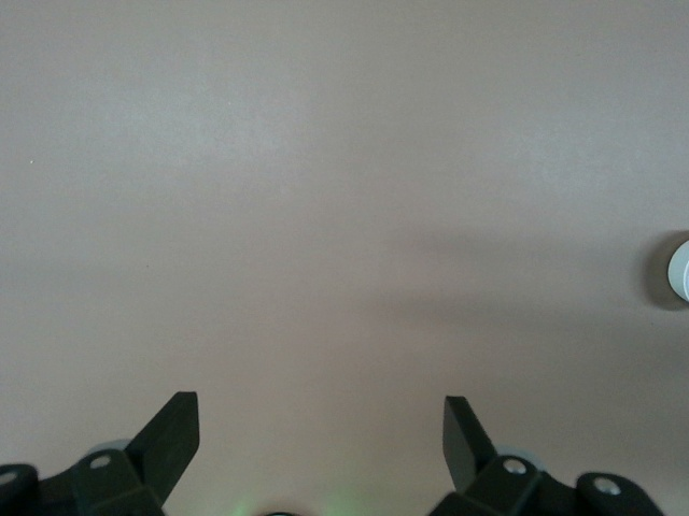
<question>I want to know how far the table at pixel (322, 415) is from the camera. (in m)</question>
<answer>About 0.637m.</answer>
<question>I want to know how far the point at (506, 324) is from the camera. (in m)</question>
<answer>About 0.615m.</answer>
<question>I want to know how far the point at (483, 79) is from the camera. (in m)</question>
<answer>About 0.556m.</answer>
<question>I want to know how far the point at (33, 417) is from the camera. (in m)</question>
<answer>About 0.634m.</answer>
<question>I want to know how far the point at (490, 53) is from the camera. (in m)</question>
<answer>About 0.550m.</answer>
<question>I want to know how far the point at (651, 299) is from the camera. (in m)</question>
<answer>About 0.610m.</answer>
